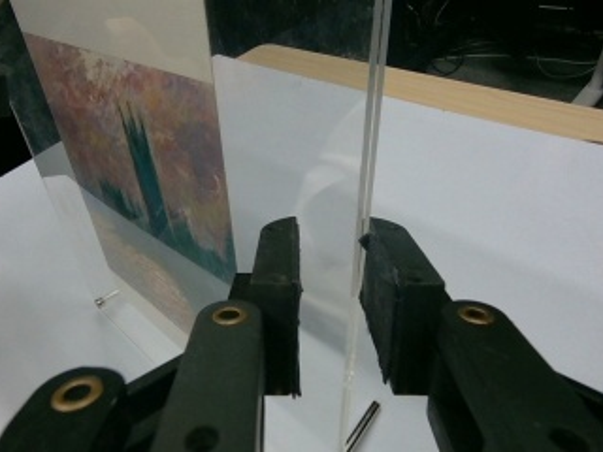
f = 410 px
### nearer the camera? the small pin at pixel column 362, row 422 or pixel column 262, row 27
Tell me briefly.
Going with pixel column 262, row 27.

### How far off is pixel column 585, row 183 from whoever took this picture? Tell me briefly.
Roughly 34.5 cm from the viewpoint.

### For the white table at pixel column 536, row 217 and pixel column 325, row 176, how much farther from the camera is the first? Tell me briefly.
Depth difference is 24.7 cm.

